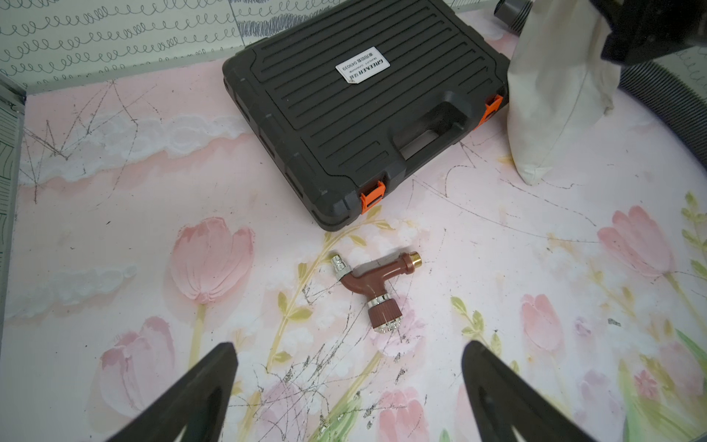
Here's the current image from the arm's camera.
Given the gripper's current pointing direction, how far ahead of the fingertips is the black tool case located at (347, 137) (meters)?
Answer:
0.259 m.
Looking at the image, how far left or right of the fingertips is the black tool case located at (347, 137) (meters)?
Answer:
Left: 0.002 m.
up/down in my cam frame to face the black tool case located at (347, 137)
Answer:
Up.
